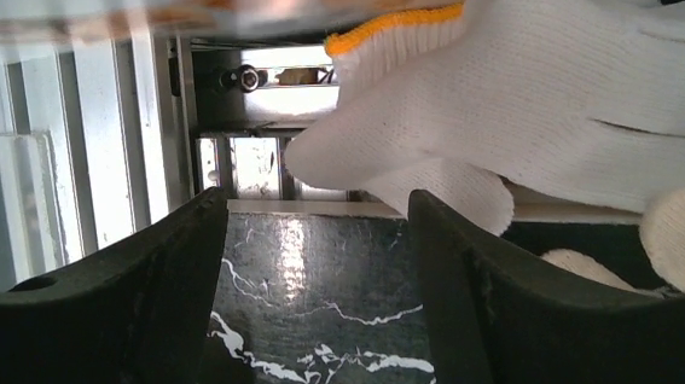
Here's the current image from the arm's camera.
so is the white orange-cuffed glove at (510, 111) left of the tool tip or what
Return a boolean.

False

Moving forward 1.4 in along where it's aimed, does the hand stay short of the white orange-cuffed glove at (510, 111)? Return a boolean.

False

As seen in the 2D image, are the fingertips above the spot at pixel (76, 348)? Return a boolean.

True

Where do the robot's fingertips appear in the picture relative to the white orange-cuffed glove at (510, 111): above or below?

Below

